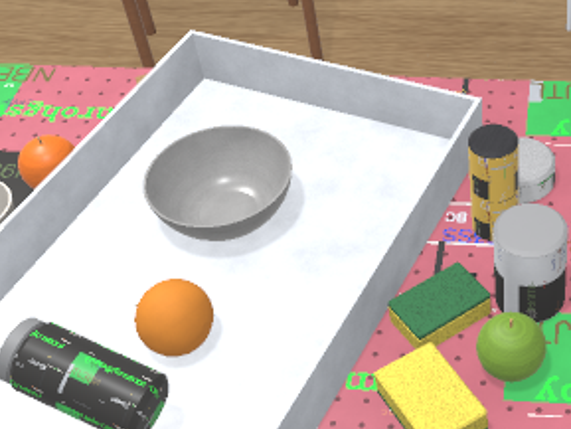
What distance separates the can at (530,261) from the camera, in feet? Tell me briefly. Approximately 3.3 feet.
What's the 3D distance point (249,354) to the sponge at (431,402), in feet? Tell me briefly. About 0.7 feet apart.
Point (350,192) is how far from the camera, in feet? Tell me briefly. About 4.1 feet.
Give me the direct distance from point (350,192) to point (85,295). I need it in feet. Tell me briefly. Approximately 1.0 feet.
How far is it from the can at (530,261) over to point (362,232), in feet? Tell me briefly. It's about 0.8 feet.
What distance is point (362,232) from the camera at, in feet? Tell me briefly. That's 4.0 feet.
